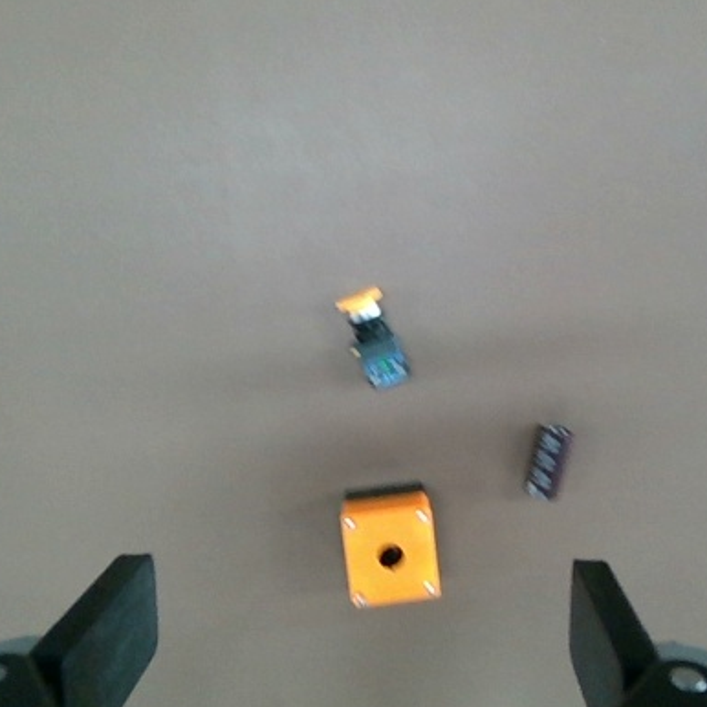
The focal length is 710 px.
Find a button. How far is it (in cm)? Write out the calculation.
Location: (374, 337)
Edge pixels: (355, 293), (391, 385)
Apparent size = √((391 - 355)² + (385 - 293)²) = 99 px
Actual size ≈ 8.3 cm
Distance = focal length · actual size / apparent size = 710 · 8.3 / 99 = 59.5 cm
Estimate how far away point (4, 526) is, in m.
0.612
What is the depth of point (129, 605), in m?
0.136
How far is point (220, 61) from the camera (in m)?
0.579
